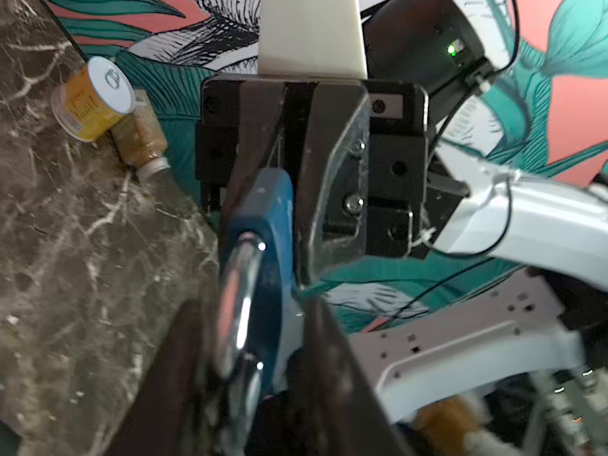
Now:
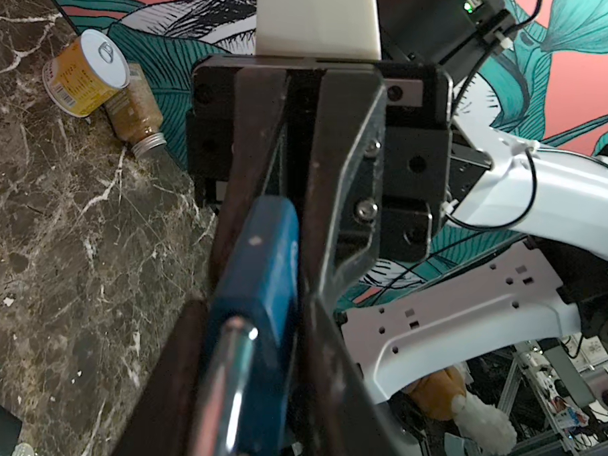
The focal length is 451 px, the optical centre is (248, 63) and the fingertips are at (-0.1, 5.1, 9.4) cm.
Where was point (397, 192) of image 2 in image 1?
[381, 193]
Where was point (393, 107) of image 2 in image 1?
[377, 118]
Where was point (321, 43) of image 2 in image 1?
[314, 63]
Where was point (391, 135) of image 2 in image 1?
[375, 141]
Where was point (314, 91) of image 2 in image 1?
[308, 101]
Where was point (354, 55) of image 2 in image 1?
[343, 74]
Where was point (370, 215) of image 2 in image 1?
[357, 209]
